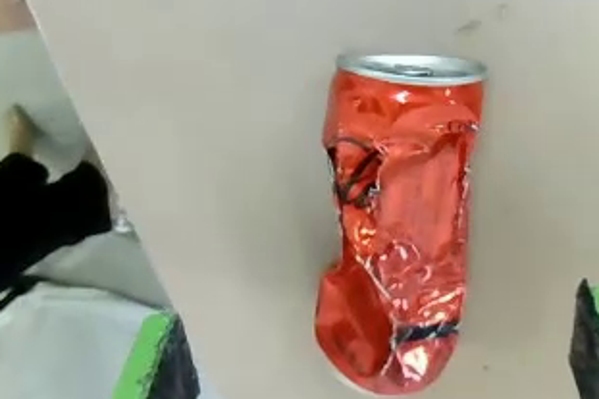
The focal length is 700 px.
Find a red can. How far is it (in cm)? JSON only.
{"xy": [401, 132], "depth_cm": 21.3}
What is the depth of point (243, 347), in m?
0.319
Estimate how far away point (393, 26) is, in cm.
25.3
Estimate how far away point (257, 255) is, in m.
0.301
